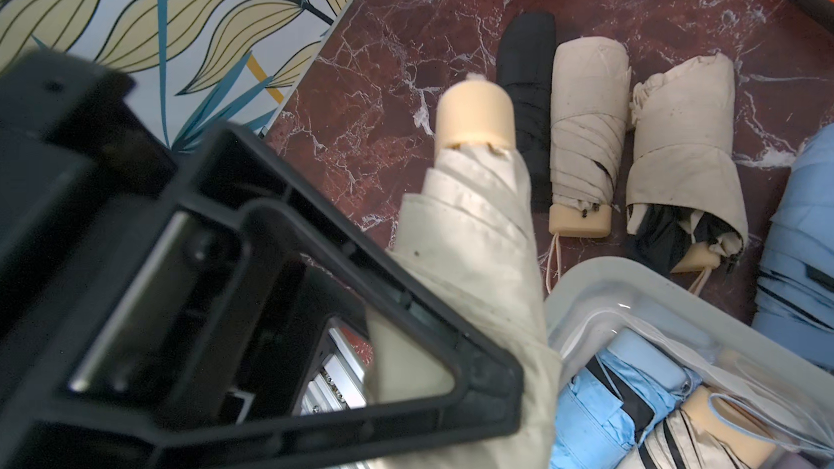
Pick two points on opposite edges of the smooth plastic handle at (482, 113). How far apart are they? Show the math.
Physical size ≈ 2.2 cm
Edge pixels: (436, 116), (513, 112)
Apparent size = √((513 - 436)² + (116 - 112)²) = 77 px
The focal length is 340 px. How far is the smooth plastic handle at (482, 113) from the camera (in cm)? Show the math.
Distance from the camera = focal length × physical size / apparent size = 340 × 2.2 / 77 = 9.7 cm
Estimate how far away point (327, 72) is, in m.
0.488
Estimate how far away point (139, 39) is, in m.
0.425
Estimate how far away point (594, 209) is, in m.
0.293
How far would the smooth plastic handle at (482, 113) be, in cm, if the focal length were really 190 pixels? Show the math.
Distance from the camera = focal length × physical size / apparent size = 190 × 2.2 / 77 = 5.4 cm
